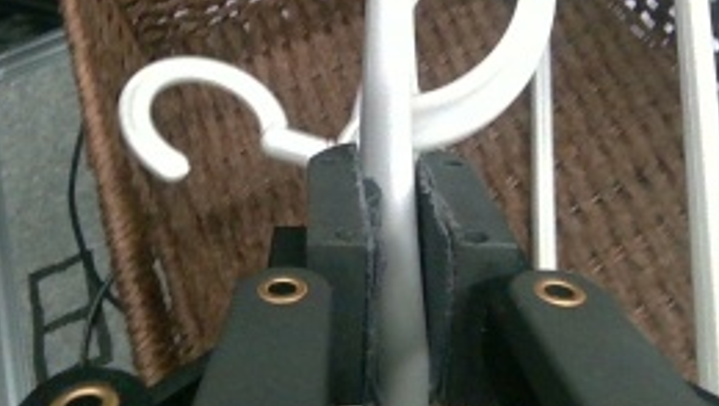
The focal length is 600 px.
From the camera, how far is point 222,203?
0.296 meters

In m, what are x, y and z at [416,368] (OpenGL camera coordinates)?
(0.008, -0.024, -0.088)

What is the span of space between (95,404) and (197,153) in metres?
0.259

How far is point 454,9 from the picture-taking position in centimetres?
33.5

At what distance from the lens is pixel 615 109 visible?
0.303 m

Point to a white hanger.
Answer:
[383,34]

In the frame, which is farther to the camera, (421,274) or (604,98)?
(604,98)

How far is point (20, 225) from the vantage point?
103.2cm

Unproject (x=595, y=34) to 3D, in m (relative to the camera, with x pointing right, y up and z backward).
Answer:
(0.127, 0.091, -0.322)

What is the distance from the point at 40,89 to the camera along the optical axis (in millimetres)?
1157

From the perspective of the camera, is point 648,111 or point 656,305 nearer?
point 656,305

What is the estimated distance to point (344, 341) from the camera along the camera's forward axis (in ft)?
0.266

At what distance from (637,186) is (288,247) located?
24.2 centimetres

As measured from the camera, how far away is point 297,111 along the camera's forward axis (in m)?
0.316

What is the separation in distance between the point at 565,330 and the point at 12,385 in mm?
1050

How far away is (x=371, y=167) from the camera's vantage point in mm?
101

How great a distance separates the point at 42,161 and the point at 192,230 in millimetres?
954

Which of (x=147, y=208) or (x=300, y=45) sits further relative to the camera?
(x=300, y=45)
